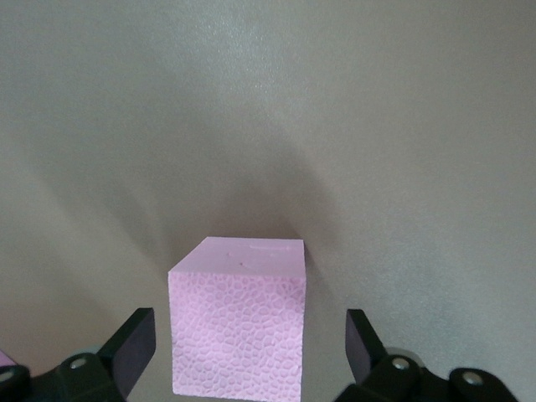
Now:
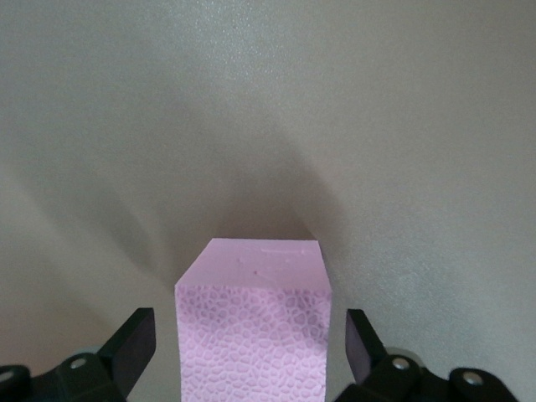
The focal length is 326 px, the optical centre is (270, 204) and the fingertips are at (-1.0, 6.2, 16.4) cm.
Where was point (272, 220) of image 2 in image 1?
[262, 220]
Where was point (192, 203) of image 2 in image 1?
[189, 204]
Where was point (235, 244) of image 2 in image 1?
[227, 241]
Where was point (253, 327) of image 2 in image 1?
[236, 311]
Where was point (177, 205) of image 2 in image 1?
[175, 205]
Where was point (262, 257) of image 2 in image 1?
[249, 252]
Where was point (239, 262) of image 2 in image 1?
[228, 256]
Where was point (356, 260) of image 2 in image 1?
[339, 257]
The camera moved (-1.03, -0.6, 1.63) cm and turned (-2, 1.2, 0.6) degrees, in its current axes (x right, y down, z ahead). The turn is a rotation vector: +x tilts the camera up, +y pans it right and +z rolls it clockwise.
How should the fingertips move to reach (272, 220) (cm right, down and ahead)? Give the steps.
Same point in image 1: (262, 220)
Lens distortion: small
Without the rotation = (262, 220) rotated by (2, -1.2, -0.6) degrees = (255, 209)
Shift in x = 255 - 272 = -17 px
Pixels from centre = 255 - 270 = -15 px
Depth = (focal length · move right - pixels from centre · move ahead) / shift = (326 · (-1.03) - (-15) · 1.63) / (-17) = (-335.78 - (-24.45)) / (-17) = -311.33 / (-17) = 18.3 cm
Right of the camera = (x - centre x) · depth / focal length = (272 - 270) · 18.3 / 326 = 0.1 cm
Down from the camera = (y - centre y) · depth / focal length = (220 - 204) · 18.3 / 326 = 0.9 cm
From the fingertips = (right, down, depth) - fingertips = (0.1, 0.9, 18.3) - (-1.0, 6.2, 16.4) = (1.1, -5.3, 1.9) cm
Between the fingers? no
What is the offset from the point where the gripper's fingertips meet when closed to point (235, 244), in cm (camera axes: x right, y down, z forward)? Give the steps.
Same point in image 1: (227, 241)
Lens distortion: small
Without the rotation = (227, 241) rotated by (2, -1.2, -0.6) degrees = (221, 230)
Shift in x = 221 - 235 = -14 px
Pixels from centre = 221 - 270 = -49 px
Depth = (focal length · move right - pixels from centre · move ahead) / shift = (326 · (-1.03) - (-49) · 1.63) / (-14) = (-335.78 - (-79.87)) / (-14) = -255.91 / (-14) = 18.3 cm
Right of the camera = (x - centre x) · depth / focal length = (235 - 270) · 18.3 / 326 = -2.0 cm
Down from the camera = (y - centre y) · depth / focal length = (244 - 204) · 18.3 / 326 = 2.2 cm
From the fingertips = (right, down, depth) - fingertips = (-2.0, 2.2, 18.3) - (-1.0, 6.2, 16.4) = (-1.0, -4.0, 1.9) cm
Between the fingers? no
